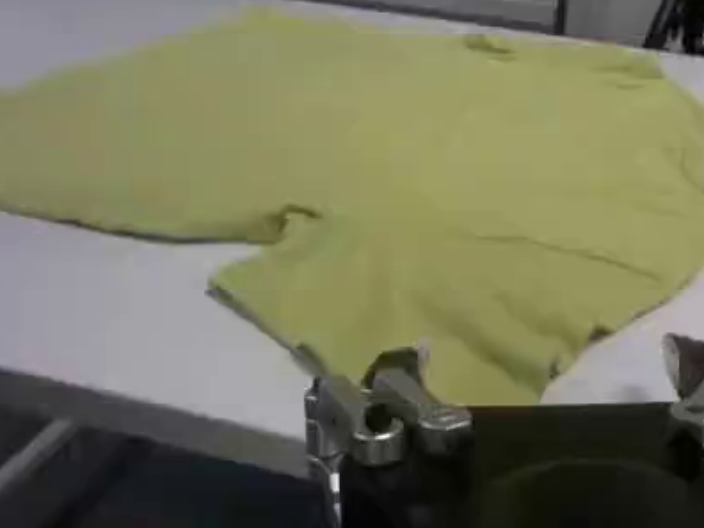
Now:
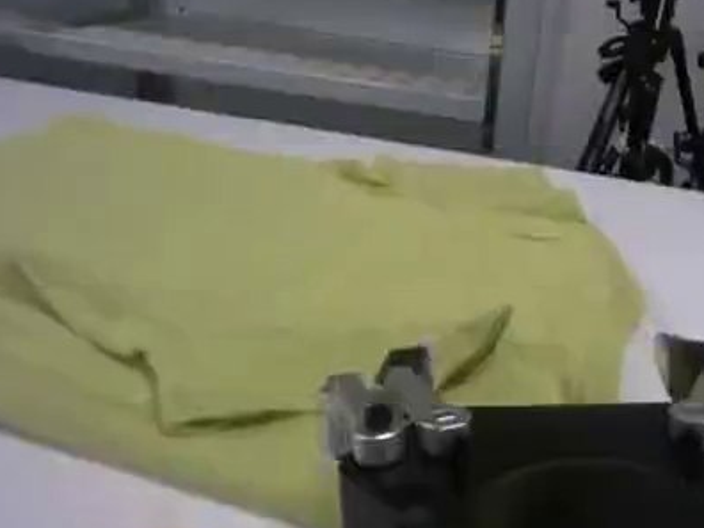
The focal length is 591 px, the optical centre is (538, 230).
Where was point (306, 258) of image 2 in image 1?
[468, 96]
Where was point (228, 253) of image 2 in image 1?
[414, 92]
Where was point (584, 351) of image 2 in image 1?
[676, 147]
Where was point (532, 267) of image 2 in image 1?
[630, 105]
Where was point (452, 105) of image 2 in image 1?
[528, 10]
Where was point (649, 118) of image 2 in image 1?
[703, 19]
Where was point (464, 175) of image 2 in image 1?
[564, 49]
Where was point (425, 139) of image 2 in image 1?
hidden
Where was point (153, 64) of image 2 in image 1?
out of view
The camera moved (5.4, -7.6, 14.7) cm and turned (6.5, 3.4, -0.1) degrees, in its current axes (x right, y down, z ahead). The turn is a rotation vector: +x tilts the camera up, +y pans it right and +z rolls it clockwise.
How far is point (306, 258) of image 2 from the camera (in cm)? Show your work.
Same point in image 1: (468, 96)
Lens distortion: small
Corrected for the turn = (468, 96) rotated by (-6.5, -3.4, 0.1) degrees = (434, 164)
Parallax in x = 434 - 306 = 128 px
Pixels from centre = 434 - 538 = -104 px
Depth = (focal length * move right - pixels from centre * move ahead) / parallax = (591 * 5.4 - (-104) * 14.7) / 128 = (3191.4 - (-1528.8)) / 128 = 4720.2 / 128 = 36.9 cm
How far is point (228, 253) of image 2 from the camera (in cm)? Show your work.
Same point in image 1: (414, 92)
Lens distortion: small
Corrected for the turn = (414, 92) rotated by (-6.5, -3.4, 0.1) degrees = (380, 159)
Parallax in x = 380 - 228 = 152 px
Pixels from centre = 380 - 538 = -158 px
Depth = (focal length * move right - pixels from centre * move ahead) / parallax = (591 * 5.4 - (-158) * 14.7) / 152 = (3191.4 - (-2322.6)) / 152 = 5514 / 152 = 36.3 cm
